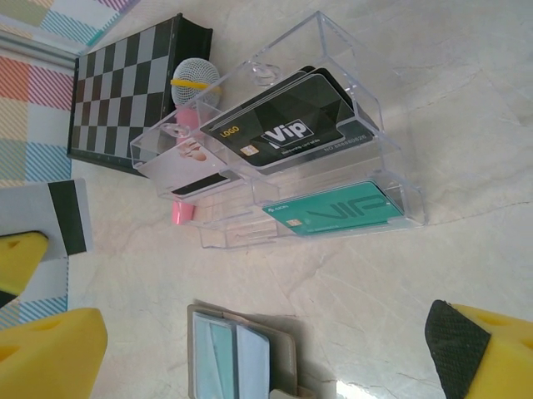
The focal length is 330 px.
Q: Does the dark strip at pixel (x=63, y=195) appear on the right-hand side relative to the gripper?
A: No
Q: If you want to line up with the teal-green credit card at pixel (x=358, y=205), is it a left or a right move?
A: Right
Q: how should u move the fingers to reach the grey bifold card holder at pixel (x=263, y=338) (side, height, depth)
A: 0.1 centimeters to the left / 15.7 centimeters down / 13.0 centimeters forward
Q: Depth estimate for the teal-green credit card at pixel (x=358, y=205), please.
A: 20.4 centimeters
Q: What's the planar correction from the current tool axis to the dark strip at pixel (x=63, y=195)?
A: 13.6 centimeters to the left / 2.1 centimeters down
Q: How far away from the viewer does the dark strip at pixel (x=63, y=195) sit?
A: 21.8 centimeters
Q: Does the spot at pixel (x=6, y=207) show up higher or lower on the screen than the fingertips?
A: Higher
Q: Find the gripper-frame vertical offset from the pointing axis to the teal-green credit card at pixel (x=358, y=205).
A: 2.1 centimeters down
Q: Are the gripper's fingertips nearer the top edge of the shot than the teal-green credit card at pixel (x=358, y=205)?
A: No
